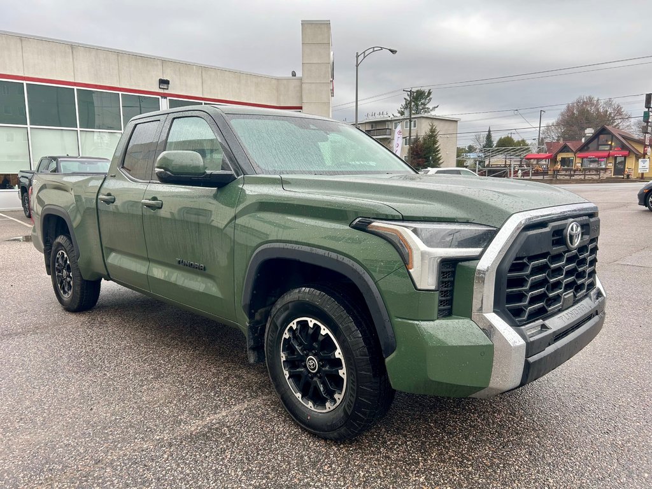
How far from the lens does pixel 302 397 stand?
107 inches

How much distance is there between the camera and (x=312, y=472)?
7.86ft

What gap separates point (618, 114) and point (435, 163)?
41005 millimetres

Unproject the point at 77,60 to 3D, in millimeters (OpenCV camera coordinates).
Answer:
(-9125, -6759, 17844)

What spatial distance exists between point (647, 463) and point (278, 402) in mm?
2043

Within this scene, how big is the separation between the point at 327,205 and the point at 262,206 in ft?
1.63

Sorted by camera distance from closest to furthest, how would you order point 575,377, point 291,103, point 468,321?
point 468,321
point 575,377
point 291,103

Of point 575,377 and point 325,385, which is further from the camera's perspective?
point 575,377

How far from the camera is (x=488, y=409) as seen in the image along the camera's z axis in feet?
9.93

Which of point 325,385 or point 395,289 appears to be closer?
point 395,289

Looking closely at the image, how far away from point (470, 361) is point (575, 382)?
1768 millimetres

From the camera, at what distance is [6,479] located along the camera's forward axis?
7.73 ft

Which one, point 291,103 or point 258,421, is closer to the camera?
point 258,421

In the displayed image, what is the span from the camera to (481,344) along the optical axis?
6.92 ft

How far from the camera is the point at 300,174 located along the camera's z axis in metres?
3.10

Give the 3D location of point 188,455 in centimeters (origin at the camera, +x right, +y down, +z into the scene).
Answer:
(-72, 110, 253)

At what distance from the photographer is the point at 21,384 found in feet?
11.1

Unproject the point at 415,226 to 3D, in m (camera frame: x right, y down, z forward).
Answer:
(0.40, -0.08, 2.17)

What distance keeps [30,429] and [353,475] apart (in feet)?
6.20

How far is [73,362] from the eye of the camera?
3.75 metres

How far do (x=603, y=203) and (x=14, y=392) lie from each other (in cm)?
2055

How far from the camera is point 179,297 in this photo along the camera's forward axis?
353cm

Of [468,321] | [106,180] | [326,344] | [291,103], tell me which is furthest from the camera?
[291,103]
